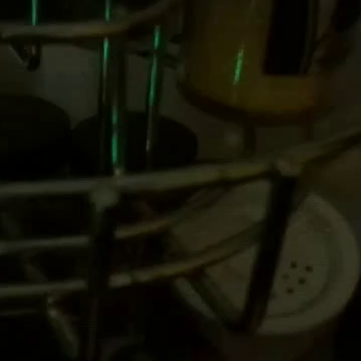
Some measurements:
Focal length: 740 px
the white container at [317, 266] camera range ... 6.5 in.
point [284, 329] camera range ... 6.1 in.
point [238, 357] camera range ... 6.2 in.
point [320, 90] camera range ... 7.5 in.
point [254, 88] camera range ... 7.4 in.
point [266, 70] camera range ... 7.2 in.
